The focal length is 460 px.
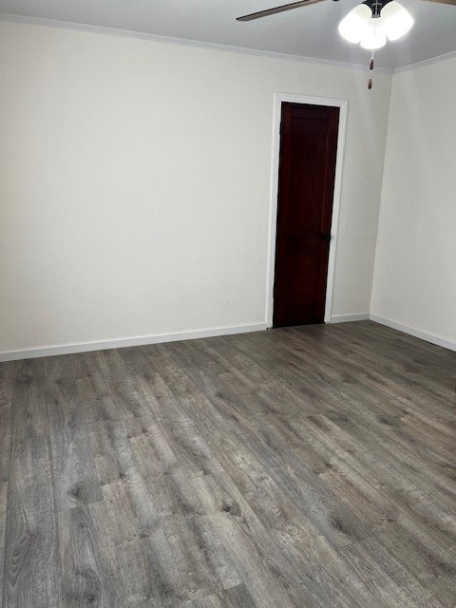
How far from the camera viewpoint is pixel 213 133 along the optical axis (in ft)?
14.5

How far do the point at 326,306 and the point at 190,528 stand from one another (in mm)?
3635

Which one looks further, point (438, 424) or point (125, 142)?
point (125, 142)

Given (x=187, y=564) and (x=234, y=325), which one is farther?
(x=234, y=325)

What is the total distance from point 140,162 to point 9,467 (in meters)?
2.77

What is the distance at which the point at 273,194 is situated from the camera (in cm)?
478

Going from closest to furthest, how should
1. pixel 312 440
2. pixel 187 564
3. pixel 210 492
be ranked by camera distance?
pixel 187 564 < pixel 210 492 < pixel 312 440

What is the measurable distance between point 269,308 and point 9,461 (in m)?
3.09

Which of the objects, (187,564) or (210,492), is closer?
(187,564)

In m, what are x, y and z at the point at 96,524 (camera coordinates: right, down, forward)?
(-0.60, 1.02, 2.13)

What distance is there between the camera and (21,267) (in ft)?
13.1

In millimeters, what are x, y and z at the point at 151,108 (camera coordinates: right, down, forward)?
(-684, -1746, 4145)

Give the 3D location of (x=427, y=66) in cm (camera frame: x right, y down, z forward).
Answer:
(199, -236, 461)

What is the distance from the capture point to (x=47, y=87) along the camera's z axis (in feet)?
12.4

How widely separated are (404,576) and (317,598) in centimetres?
39

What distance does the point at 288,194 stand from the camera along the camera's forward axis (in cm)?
488

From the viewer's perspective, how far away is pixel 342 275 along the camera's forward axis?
5355 millimetres

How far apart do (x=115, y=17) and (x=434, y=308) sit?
3.94 m

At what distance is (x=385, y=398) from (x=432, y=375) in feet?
2.38

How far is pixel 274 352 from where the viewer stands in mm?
4414

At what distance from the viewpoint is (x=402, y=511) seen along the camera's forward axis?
2.26m

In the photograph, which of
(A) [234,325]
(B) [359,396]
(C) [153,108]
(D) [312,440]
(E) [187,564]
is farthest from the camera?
(A) [234,325]

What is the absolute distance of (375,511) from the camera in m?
2.26
